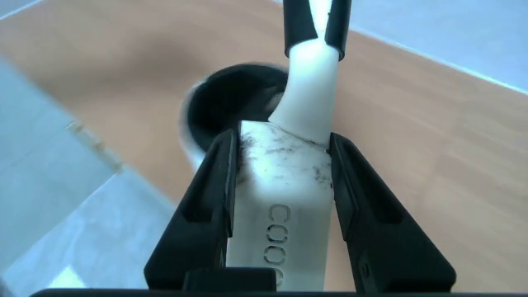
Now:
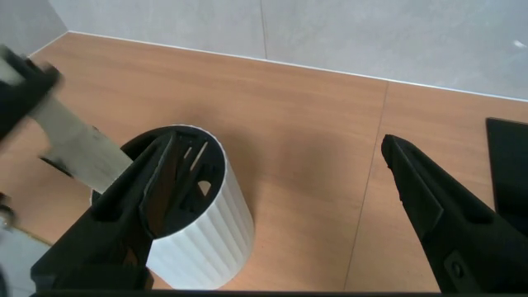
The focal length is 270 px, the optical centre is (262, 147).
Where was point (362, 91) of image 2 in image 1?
[445, 80]
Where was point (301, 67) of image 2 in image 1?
[384, 39]
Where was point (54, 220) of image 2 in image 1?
[117, 131]
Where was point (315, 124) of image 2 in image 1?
[387, 103]
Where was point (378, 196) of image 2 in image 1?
[440, 191]
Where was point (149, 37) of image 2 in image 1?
out of view
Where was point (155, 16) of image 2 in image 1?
out of view
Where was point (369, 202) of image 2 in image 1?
[429, 194]
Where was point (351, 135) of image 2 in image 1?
[424, 123]
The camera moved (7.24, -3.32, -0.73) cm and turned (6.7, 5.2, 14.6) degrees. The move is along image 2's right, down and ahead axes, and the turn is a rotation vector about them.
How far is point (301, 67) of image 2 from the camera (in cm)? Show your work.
Same point in image 1: (384, 39)
Lens distortion: small
With the camera's turn undone = (384, 39) rotated by (-6.7, -5.2, -14.6) degrees = (327, 55)
Parallax in x = 327 - 301 = 26 px
Pixels from centre = 327 - 262 = 65 px
Depth = (focal length * move right - pixels from centre * move ahead) / parallax = (270 * 7.24 - 65 * (-0.73)) / 26 = (1954.8 - (-47.45)) / 26 = 2002.25 / 26 = 77.0 cm
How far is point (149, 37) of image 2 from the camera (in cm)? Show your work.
Same point in image 1: out of view, so can't triangulate
Estimated depth: about 88.5 cm
